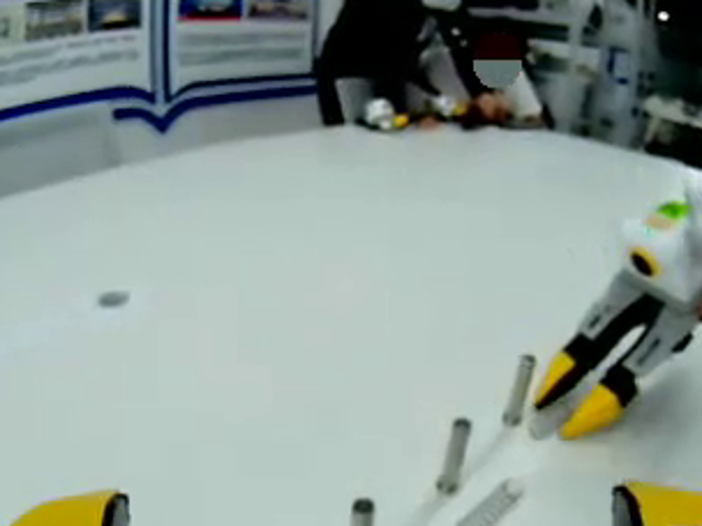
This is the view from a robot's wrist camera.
Operator: Which one is farther, camera-wise: the spot at pixel (118, 160) or the spot at pixel (77, 474)?
Robot: The spot at pixel (118, 160) sits farther back.
Operator: Roughly how far is the spot at pixel (70, 86) from the spot at pixel (255, 65) in the actual scene?
Robot: About 1.008 m apart.
Operator: How far away from the viewer does the spot at pixel (70, 86) sit?
Robot: Close to 1.769 m.
Operator: Where along the depth axis is the spot at pixel (178, 169), counting from the camera?
Robot: About 0.967 m from the camera.
Operator: please estimate depth for the spot at pixel (527, 469)
Robot: I'd estimate 0.300 m.
